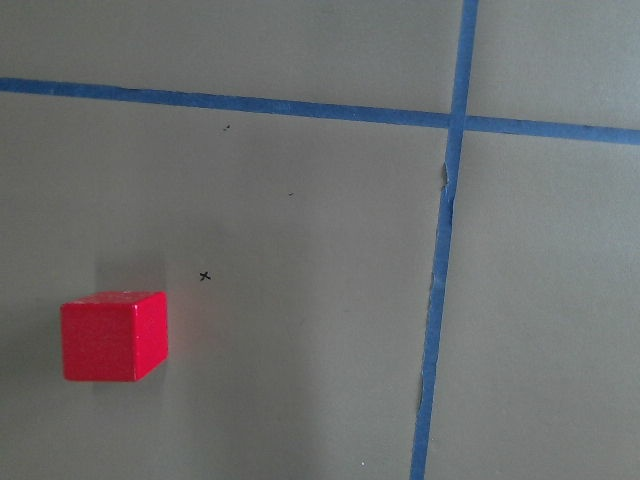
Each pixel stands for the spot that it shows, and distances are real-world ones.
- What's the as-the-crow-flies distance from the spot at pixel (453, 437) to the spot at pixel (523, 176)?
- They're about 0.191 m apart.
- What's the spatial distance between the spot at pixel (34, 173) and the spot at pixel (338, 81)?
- About 0.229 m apart.
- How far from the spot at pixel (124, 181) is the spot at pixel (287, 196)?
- I get 0.118 m.
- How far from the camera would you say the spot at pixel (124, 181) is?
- It's roughly 0.331 m from the lens.
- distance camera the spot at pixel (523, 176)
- 0.319 m, roughly.
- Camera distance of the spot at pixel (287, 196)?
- Maybe 0.327 m.
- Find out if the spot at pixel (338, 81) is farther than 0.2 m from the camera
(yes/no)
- yes
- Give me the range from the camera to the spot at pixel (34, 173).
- Around 0.334 m.
